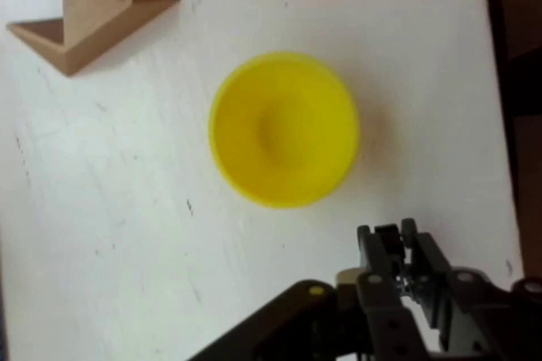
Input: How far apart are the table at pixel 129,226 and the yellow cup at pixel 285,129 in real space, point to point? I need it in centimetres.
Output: approx. 9.1 centimetres
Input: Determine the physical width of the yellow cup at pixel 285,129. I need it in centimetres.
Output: approx. 5.9 centimetres
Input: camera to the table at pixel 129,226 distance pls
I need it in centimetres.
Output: approx. 20.3 centimetres
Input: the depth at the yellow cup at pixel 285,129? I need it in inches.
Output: approx. 7.4 inches
